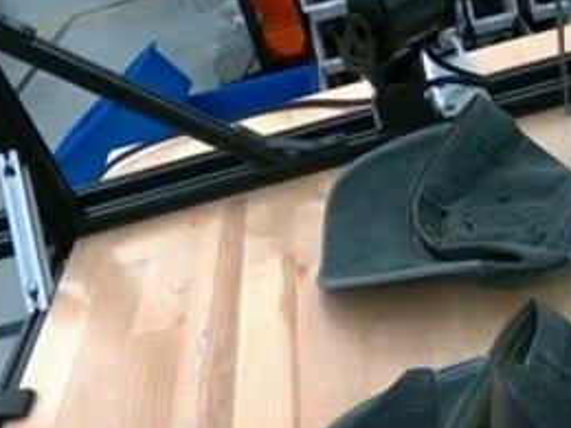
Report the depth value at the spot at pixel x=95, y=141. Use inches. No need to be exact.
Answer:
around 100 in
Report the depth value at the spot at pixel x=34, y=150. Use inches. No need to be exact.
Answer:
around 29 in
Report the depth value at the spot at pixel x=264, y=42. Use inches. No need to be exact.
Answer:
around 113 in
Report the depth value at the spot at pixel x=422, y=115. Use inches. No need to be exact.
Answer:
around 27 in
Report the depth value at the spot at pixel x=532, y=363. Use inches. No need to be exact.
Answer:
around 15 in
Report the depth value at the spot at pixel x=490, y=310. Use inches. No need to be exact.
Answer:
around 19 in
